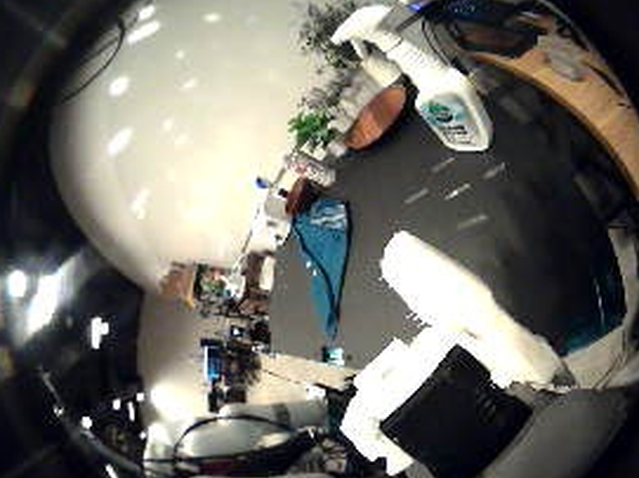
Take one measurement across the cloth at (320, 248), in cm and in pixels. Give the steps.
Real span ≈ 39.2 cm
Endpoints: (320, 198), (320, 328)
Apparent span = 328 - 198 = 130 px
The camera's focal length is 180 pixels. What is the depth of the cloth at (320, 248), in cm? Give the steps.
Depth = focal length · real span / apparent span = 180 · 39.2 / 130 = 54.3 cm
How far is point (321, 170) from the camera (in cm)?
61.7
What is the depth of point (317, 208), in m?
0.550
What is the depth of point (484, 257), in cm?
20.7
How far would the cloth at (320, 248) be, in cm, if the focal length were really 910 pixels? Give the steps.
Depth = focal length · real span / apparent span = 910 · 39.2 / 130 = 274.4 cm
